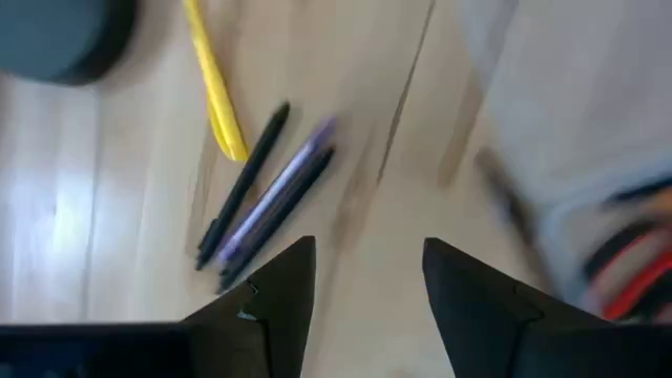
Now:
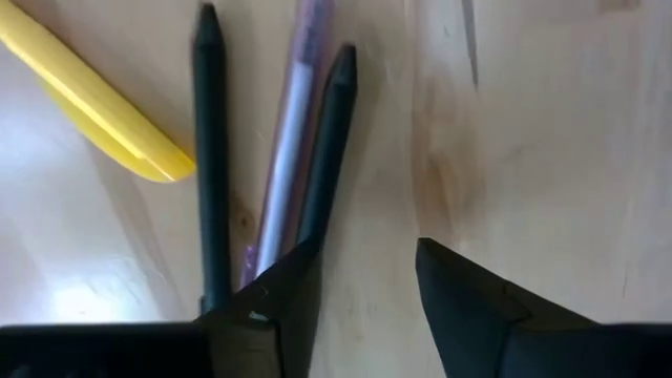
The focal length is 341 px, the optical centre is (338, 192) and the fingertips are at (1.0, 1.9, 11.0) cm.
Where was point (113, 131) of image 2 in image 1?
[223, 128]
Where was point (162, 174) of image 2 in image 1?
[231, 155]
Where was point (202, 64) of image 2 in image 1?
[272, 125]
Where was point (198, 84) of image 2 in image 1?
[266, 133]
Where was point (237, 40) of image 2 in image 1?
[292, 120]
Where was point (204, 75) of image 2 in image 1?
[271, 129]
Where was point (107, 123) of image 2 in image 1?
[223, 124]
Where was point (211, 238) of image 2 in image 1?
[235, 194]
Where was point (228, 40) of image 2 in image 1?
[288, 119]
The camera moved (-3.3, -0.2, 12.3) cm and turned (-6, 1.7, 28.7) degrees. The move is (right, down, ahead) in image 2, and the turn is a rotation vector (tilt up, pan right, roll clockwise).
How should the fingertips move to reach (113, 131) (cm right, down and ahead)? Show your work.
In image 1: (223, 128)
Lens distortion: small
Without the rotation = (223, 128) rotated by (6, -1.7, -28.7) degrees = (184, 159)
Disparity in x = 184 − 113 = 71 px
Pixels from centre = 184 − 338 = -154 px
Depth = (focal length × move right − pixels from centre × move ahead) ÷ disparity = (341 × (-3.3) − (-154) × 12.3) ÷ 71 = (-1125.3 − (-1894.2)) ÷ 71 = 768.9 ÷ 71 = 10.8 cm
Right of the camera = (x − centre x) × depth ÷ focal length = (113 − 338) × 10.8 ÷ 341 = -7.1 cm
Down from the camera = (y − centre y) × depth ÷ focal length = (131 − 192) × 10.8 ÷ 341 = -1.9 cm
Offset = (right, down, depth) − fingertips = (-7.1, -1.9, 10.8) − (1.0, 1.9, 11.0) = (-8.1, -3.8, -0.2) cm
Is that point where the fingertips would close? no
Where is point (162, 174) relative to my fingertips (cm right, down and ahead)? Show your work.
In image 1: (231, 155)
Lens distortion: small
Without the rotation = (231, 155) rotated by (6, -1.7, -28.7) degrees = (206, 179)
Disparity in x = 206 − 162 = 44 px
Pixels from centre = 206 − 338 = -132 px
Depth = (focal length × move right − pixels from centre × move ahead) ÷ disparity = (341 × (-3.3) − (-132) × 12.3) ÷ 44 = (-1125.3 − (-1623.6)) ÷ 44 = 498.3 ÷ 44 = 11.3 cm
Right of the camera = (x − centre x) × depth ÷ focal length = (162 − 338) × 11.3 ÷ 341 = -5.8 cm
Down from the camera = (y − centre y) × depth ÷ focal length = (174 − 192) × 11.3 ÷ 341 = -0.6 cm
Offset = (right, down, depth) − fingertips = (-5.8, -0.6, 11.3) − (1.0, 1.9, 11.0) = (-6.8, -2.5, 0.3) cm
Is that point where the fingertips would close? no
